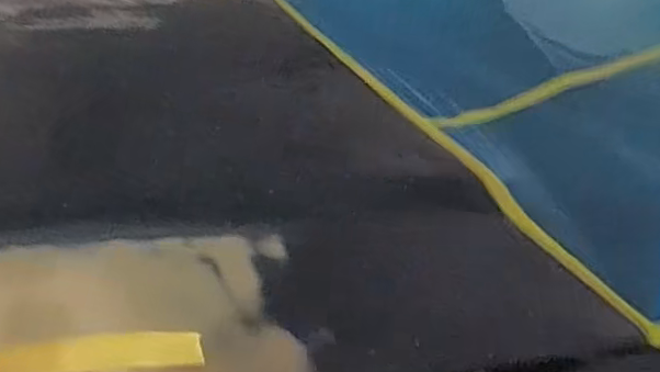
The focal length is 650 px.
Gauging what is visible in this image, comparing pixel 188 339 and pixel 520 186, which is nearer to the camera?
pixel 188 339

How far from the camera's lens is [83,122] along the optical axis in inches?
30.23

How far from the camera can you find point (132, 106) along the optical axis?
773 millimetres

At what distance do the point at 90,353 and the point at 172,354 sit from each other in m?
0.03

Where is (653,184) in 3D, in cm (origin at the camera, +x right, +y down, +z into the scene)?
(24.6, -0.1, 50.1)

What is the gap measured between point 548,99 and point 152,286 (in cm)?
39.2

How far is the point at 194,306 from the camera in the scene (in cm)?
42.8

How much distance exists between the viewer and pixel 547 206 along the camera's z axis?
21.21 inches

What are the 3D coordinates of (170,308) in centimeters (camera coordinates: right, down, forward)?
(-10.6, 8.2, 42.8)

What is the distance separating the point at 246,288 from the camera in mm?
437

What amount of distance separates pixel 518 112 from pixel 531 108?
13mm

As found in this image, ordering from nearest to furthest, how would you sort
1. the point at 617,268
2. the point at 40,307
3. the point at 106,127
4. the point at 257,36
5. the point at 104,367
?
the point at 104,367 < the point at 40,307 < the point at 617,268 < the point at 106,127 < the point at 257,36

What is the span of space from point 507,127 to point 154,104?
16.23 inches

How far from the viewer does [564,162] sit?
555mm

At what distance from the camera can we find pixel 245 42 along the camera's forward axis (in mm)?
860

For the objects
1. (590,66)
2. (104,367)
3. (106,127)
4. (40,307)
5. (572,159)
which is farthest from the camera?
(106,127)

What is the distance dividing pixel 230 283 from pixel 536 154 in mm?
297

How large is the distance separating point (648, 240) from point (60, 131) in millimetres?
630

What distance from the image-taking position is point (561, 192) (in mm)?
539

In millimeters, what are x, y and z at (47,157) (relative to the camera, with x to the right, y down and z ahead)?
(-327, -33, 740)

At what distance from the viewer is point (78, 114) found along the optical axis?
2.539ft

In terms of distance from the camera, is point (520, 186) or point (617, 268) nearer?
point (617, 268)
